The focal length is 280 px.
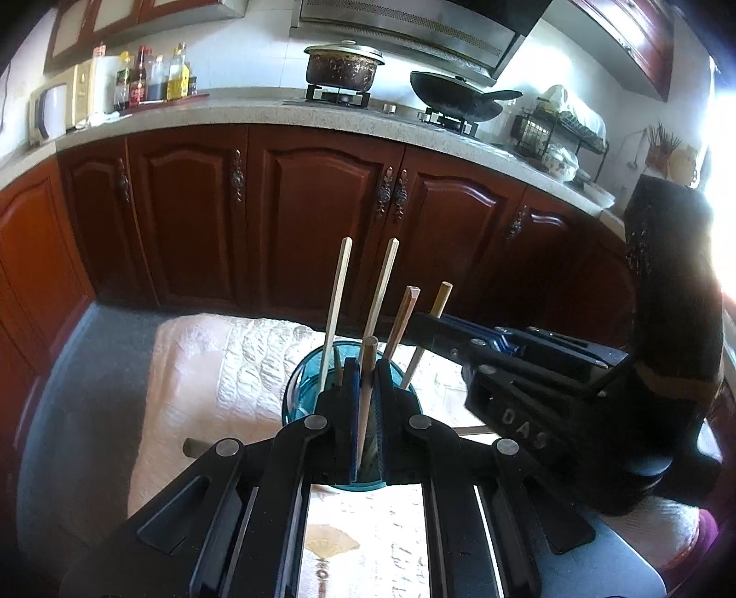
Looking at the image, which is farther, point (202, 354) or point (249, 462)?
point (202, 354)

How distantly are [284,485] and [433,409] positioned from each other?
33.4cm

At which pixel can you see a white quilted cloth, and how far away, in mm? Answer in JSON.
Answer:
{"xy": [221, 368], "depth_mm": 305}

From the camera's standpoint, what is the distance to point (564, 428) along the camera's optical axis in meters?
0.06

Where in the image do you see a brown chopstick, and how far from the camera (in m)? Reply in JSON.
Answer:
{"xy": [368, 364], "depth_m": 0.119}

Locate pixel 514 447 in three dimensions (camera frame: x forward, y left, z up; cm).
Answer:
(6.5, -4.3, -4.2)

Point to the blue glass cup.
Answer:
(301,391)

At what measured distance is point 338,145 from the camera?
2.053 feet

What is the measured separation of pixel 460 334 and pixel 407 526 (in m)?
0.26

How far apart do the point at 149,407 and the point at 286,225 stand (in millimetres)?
609

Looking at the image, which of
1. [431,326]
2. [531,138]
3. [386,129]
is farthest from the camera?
[531,138]

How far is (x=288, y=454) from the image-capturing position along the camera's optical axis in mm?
65

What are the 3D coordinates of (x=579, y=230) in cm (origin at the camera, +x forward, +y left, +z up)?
(81.5, -81.1, 26.7)

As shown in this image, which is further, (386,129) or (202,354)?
(386,129)

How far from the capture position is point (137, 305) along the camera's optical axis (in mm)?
898

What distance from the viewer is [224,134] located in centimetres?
56.2

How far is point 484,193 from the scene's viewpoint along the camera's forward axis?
28.93 inches

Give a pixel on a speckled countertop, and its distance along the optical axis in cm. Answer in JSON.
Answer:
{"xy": [258, 111], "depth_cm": 52.5}

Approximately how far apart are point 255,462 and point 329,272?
0.84 meters

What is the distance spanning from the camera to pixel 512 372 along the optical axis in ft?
0.32

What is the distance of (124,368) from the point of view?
0.75 meters
